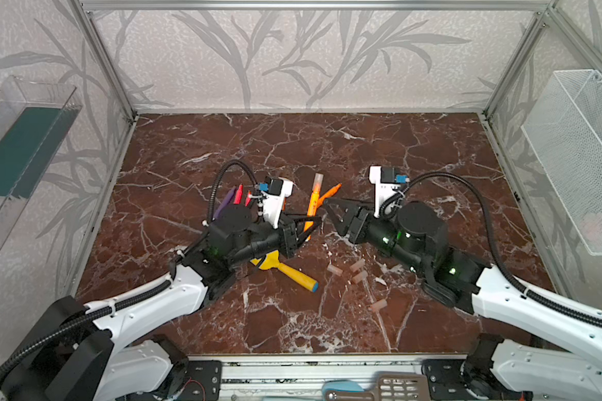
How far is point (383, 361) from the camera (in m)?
0.785
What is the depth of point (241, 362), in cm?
78.9
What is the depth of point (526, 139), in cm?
91.2
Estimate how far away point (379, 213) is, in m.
0.651
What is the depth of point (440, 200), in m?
1.030
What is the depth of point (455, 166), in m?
1.105
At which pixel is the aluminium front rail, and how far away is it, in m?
(377, 394), 0.721 m
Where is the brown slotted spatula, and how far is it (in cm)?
(401, 399), 74.0 cm
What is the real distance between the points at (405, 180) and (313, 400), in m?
0.460
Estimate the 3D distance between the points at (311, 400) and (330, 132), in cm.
70.6
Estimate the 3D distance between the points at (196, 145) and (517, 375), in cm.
93.3
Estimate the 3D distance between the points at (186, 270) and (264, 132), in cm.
63.3
